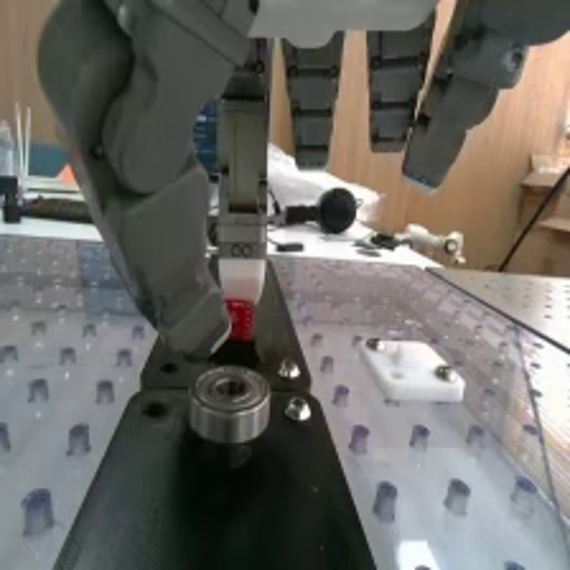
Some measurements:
1. Which has fewer pixel columns between it and the image's right edge: the white block at [416, 372] or the metal bearing at [230, 405]?
The white block.
2. Picture this frame reflected across its vertical center line. On which side of the metal bearing at [230, 405], left or right, does the white block at [416, 372] land?
Left.
